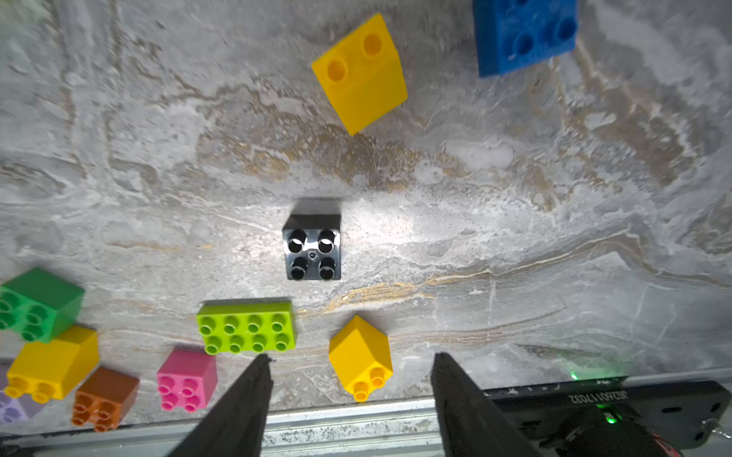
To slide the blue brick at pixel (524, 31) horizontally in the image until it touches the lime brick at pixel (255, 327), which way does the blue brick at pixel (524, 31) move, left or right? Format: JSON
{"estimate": "left"}
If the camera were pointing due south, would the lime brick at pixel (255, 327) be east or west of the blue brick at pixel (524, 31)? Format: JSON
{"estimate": "east"}
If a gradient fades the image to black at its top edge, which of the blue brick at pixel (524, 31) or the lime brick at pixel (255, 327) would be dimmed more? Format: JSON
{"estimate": "the blue brick"}
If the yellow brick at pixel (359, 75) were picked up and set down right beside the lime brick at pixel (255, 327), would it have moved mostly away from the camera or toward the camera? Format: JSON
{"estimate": "away from the camera"}
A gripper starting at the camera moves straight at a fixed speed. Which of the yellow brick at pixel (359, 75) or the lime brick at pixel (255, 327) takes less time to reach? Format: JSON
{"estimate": "the yellow brick"}
